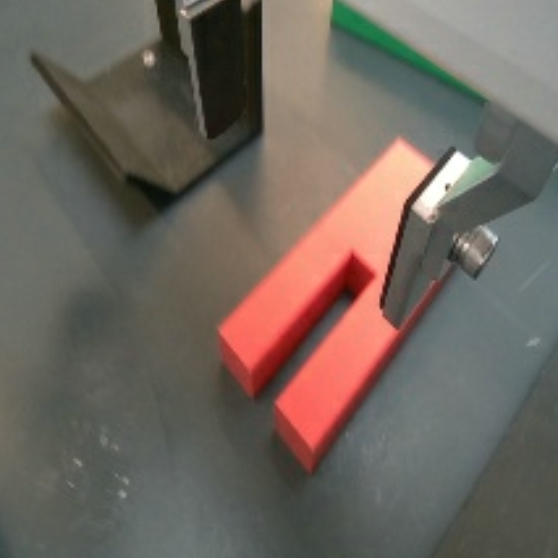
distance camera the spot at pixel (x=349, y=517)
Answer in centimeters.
18.2cm
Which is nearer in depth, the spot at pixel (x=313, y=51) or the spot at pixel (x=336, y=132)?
The spot at pixel (x=336, y=132)
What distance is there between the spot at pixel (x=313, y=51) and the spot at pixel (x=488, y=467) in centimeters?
27.1cm
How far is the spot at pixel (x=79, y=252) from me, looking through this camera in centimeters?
24.6cm
